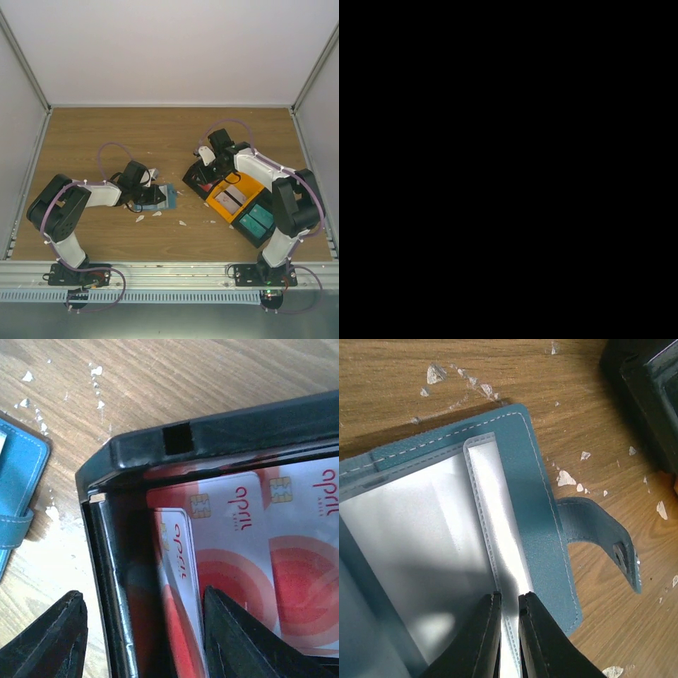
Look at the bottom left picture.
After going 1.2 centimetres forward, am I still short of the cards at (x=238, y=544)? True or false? True
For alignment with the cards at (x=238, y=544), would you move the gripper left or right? It's right for the cards at (x=238, y=544).
